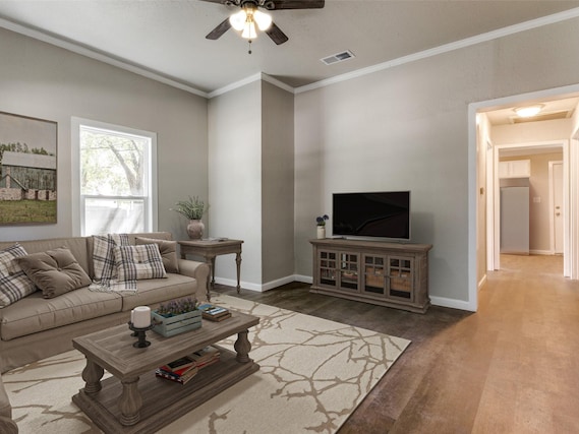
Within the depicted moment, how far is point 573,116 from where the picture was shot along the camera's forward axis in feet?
17.7

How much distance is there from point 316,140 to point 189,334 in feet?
12.1

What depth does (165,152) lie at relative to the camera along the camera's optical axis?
15.3 ft

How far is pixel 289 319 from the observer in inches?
135

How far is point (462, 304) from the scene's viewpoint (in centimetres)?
384

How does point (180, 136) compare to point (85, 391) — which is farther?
point (180, 136)

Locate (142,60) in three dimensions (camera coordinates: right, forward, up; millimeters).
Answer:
(-1851, 4073, 1976)

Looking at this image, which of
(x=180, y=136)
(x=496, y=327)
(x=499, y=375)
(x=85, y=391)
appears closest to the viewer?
(x=85, y=391)

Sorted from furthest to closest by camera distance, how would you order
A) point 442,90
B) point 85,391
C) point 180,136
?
point 180,136, point 442,90, point 85,391

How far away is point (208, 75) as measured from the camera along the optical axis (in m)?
4.58

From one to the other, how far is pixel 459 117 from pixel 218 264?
12.4 feet

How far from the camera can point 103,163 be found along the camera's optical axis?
4.05m

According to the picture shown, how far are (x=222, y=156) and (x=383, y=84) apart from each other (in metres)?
2.53

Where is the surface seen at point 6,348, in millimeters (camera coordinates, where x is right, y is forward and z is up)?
(-2003, 2248, -928)

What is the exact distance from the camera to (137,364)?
163 cm

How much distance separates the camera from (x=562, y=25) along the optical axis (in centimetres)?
328

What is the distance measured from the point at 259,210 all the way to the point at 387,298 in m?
2.02

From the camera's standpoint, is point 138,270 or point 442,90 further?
point 442,90

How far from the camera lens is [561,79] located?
3295 millimetres

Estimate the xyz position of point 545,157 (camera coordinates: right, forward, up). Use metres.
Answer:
(6.43, 8.53, 1.51)

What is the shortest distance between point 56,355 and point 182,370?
1.28 meters

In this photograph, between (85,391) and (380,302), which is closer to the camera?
(85,391)

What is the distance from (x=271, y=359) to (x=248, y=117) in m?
3.42
